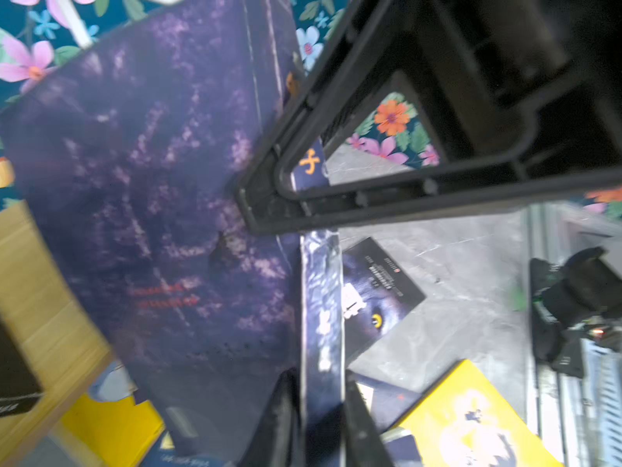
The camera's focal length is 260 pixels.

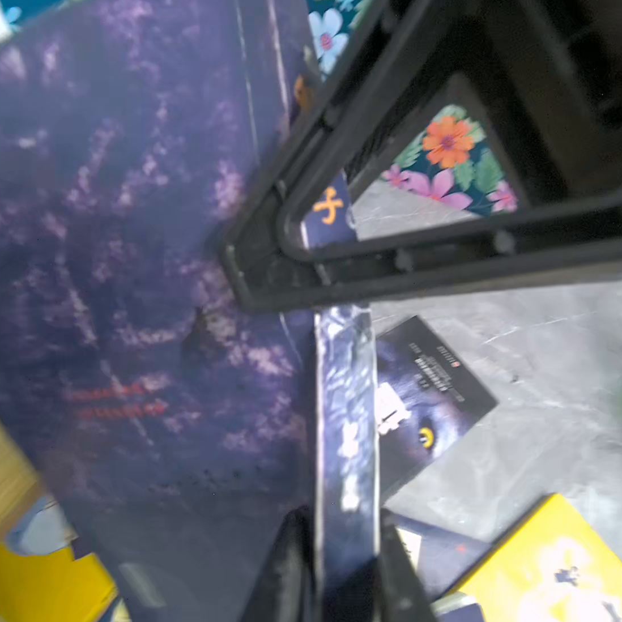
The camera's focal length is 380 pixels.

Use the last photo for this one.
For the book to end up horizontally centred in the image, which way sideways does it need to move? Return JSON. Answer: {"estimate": "left"}
